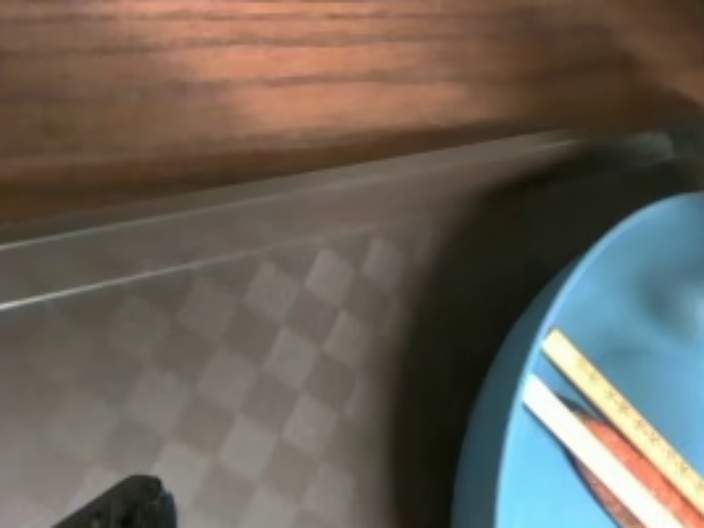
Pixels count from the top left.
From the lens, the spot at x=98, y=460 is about 20.2 cm away.
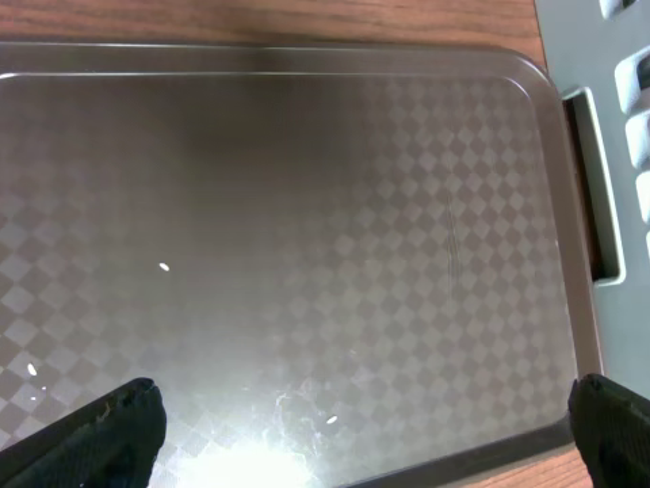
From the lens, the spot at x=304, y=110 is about 29.6 cm away.
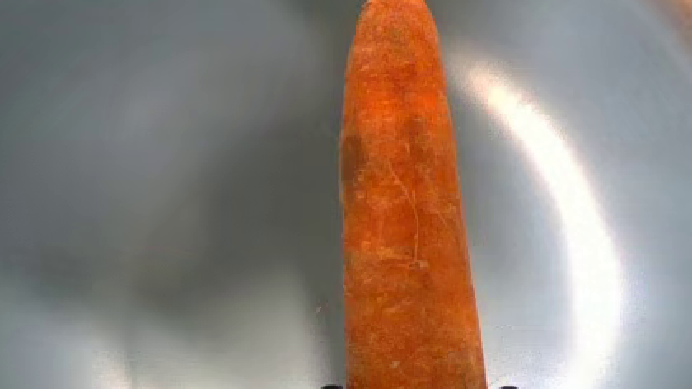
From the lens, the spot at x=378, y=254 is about 8.9 cm away.
